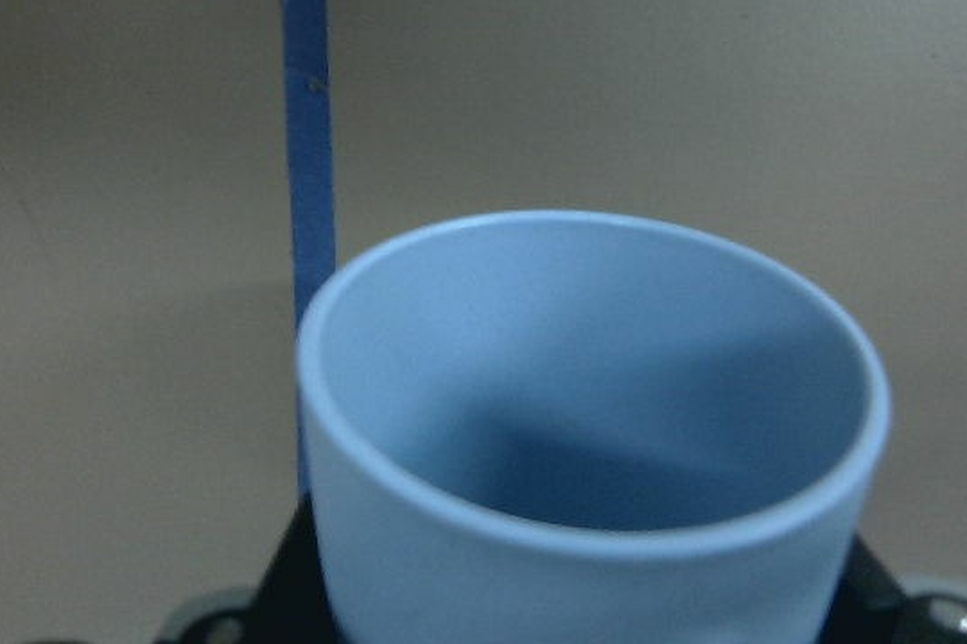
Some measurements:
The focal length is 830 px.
What distance separates the cup at 589,411 from the camera? Use a full sentence. The distance from the camera to the cup at 589,411 comes out to 150 millimetres.
Sideways, where's the cup at 589,411 compared to the fingertips? Use a full sentence. Lining my fingers up with the cup at 589,411 takes a sideways move of 5 millimetres to the right.
